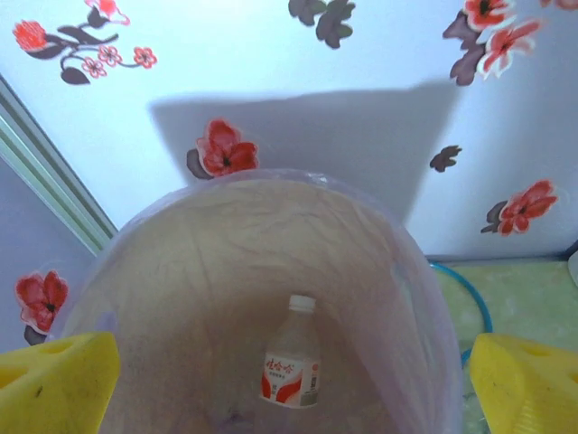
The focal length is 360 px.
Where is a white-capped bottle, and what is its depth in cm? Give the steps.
Pixel: (292, 366)
Edge pixels: (264, 362), (319, 371)
Span in pixels = √((319 - 264)² + (371 - 362)²) = 56 px
True span ≈ 6.3 cm
Depth = focal length · true span / span in pixels = 360 · 6.3 / 56 = 40.5 cm
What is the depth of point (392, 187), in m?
0.47
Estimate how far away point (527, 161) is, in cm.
43.3
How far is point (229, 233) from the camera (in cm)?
35.0
